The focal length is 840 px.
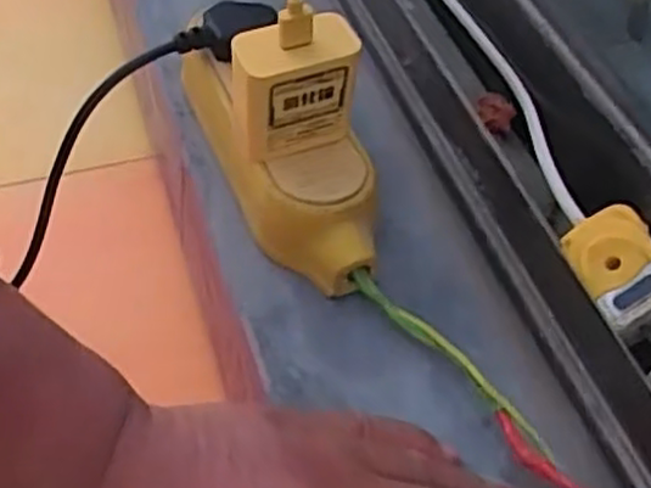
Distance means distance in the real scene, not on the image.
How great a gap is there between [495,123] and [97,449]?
0.242m

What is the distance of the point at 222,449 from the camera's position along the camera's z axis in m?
0.282

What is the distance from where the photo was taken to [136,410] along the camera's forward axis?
0.283 meters

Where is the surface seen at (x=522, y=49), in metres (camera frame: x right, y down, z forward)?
(0.090, -0.089, 0.389)

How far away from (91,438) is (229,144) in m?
0.173

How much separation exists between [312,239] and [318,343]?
0.044m

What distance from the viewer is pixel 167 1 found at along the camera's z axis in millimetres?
485

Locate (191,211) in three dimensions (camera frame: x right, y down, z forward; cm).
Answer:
(-6.6, -1.6, 41.2)

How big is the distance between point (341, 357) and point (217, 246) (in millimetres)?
83

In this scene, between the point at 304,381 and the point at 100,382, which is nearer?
the point at 100,382

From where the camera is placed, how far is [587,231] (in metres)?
0.338

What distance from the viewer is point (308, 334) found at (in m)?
0.363

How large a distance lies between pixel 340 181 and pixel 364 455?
0.389ft

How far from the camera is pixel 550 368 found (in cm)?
34.9

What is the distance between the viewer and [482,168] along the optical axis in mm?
377

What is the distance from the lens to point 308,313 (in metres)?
0.368

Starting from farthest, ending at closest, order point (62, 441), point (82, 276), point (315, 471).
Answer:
point (82, 276)
point (315, 471)
point (62, 441)

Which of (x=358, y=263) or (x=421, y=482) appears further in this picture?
(x=358, y=263)

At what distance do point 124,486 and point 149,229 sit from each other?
10.43 inches

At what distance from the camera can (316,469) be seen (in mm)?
285

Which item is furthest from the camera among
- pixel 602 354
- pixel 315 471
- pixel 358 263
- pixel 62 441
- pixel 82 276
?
pixel 82 276

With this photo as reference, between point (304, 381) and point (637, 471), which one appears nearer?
point (637, 471)

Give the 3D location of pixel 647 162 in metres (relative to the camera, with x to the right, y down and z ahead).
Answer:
(0.124, -0.032, 0.338)
